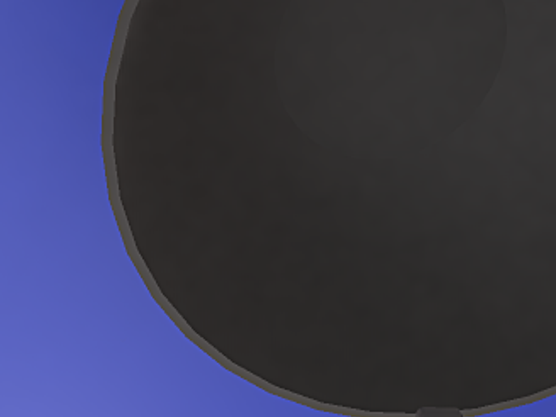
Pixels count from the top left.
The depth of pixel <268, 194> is 30.9 centimeters.
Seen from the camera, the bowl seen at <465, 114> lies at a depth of 32.0 centimeters.
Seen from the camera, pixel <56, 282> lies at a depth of 32.6 centimeters.
